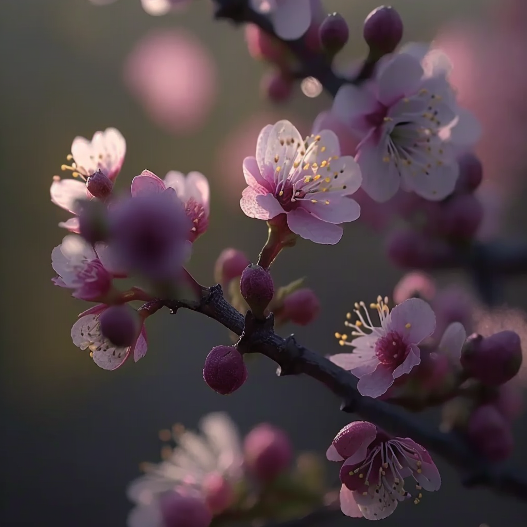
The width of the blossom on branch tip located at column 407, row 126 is 1.0 in.
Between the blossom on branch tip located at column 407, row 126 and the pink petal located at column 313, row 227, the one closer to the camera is the pink petal.
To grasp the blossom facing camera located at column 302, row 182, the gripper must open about 0.9 in.
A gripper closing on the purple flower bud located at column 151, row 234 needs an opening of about 0.5 in.
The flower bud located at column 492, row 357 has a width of 0.4 in.
